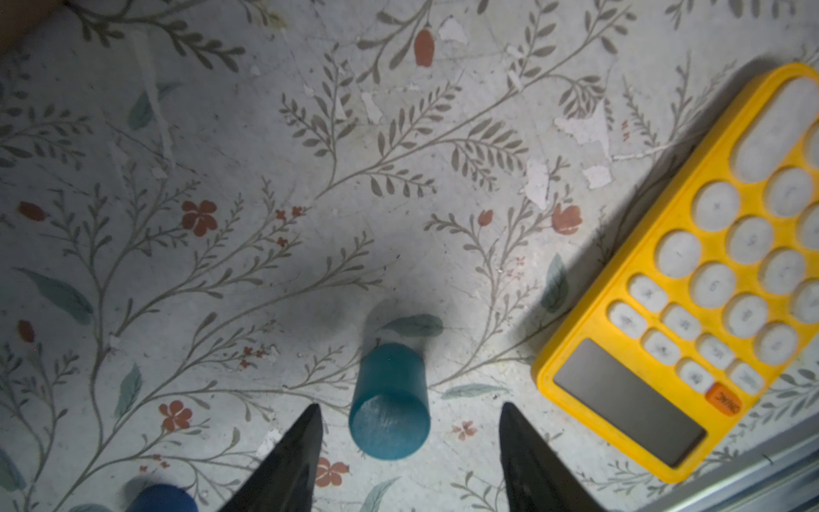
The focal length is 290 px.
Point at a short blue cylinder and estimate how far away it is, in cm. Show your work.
Pixel: (390, 404)
Edges: (351, 405), (427, 397)
Span in pixels = √((427 − 351)² + (405 − 397)²) = 76 px
Physical span ≈ 2.7 cm
Distance = focal length × physical span / span in pixels = 290 × 2.7 / 76 = 10.3 cm
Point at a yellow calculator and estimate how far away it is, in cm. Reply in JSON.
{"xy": [695, 317], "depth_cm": 11.0}
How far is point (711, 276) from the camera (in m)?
0.11
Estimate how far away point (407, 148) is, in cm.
10.8
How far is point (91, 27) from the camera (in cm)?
9.7
